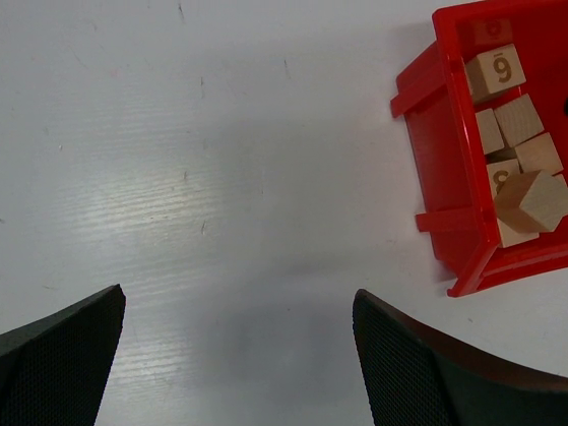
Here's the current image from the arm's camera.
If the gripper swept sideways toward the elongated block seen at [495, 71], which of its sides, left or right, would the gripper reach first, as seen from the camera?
left
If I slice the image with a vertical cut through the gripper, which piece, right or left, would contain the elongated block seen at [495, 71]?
right
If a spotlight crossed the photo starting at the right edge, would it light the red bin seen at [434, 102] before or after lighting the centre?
before
